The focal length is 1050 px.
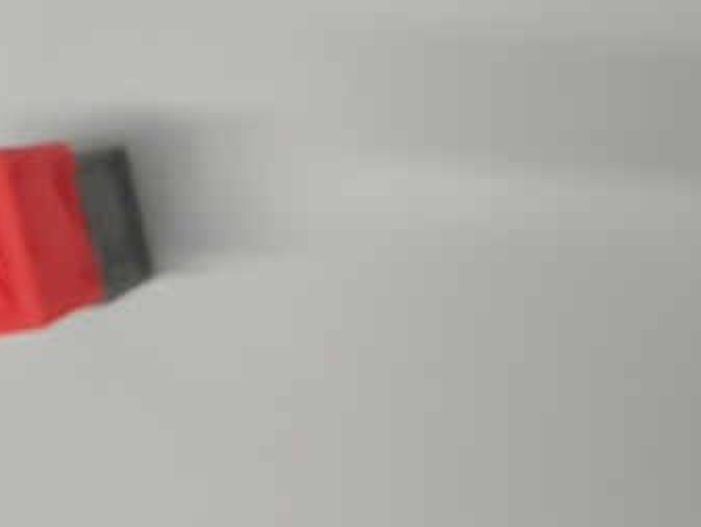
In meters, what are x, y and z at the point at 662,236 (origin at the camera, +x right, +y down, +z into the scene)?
(0.122, -0.011, 0.403)

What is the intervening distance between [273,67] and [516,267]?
0.396 feet

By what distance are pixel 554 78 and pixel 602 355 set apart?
4.33 inches

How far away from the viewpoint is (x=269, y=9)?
411 mm

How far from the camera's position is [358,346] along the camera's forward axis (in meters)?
0.425

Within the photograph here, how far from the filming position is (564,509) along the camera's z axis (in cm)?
42.3

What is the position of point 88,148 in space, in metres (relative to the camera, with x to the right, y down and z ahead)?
(-0.100, -0.044, 0.428)

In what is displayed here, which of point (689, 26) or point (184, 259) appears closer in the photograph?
point (689, 26)

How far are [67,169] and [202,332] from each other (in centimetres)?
9.3

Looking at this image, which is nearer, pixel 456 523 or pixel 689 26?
pixel 689 26

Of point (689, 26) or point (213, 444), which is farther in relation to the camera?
point (213, 444)

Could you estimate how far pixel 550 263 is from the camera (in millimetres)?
410

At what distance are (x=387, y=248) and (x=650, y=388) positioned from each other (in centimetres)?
11.9

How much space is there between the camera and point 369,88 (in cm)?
41.0

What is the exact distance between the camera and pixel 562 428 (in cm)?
41.9

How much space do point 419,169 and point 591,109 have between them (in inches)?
2.77

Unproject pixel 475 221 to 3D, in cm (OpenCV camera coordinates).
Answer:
(4.9, -1.6, 41.2)

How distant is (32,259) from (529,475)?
0.211 m

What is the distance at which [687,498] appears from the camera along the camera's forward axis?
16.36 inches

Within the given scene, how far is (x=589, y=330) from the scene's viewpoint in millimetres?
412

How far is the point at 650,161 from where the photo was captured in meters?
0.400
